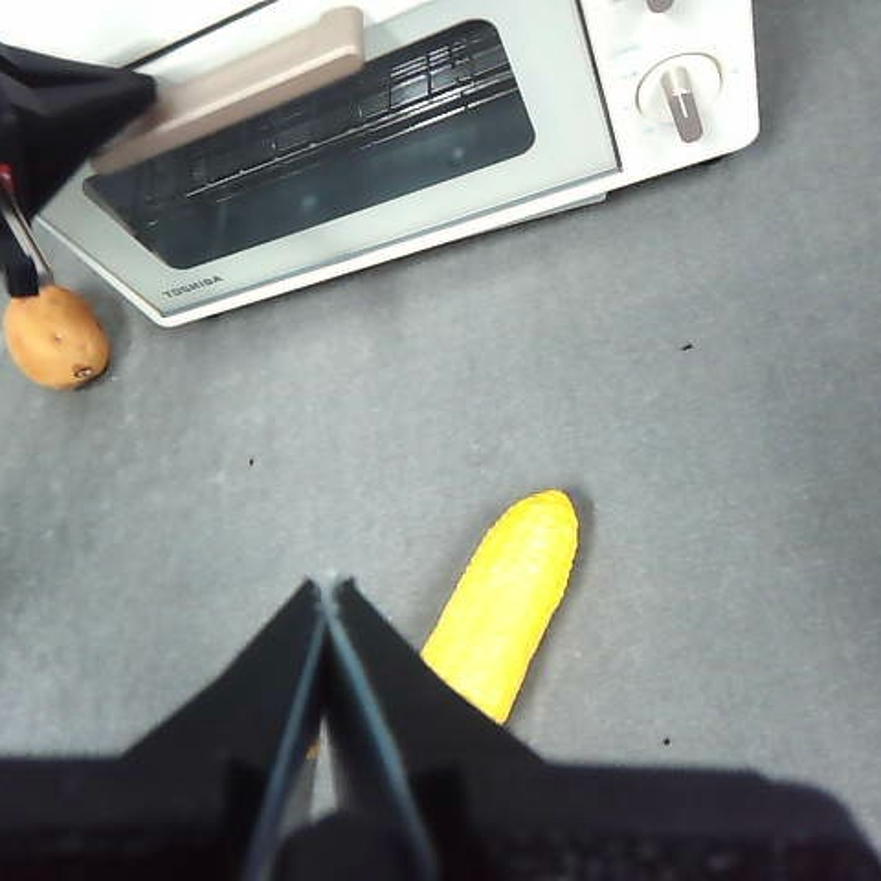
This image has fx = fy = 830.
Which would survive longer if the image were gradually cropped from the left: the handle or the bumpy yellow corn cob?
the bumpy yellow corn cob
Which side of the bumpy yellow corn cob is the inner side, facing the handle, in the image, right or left?
left
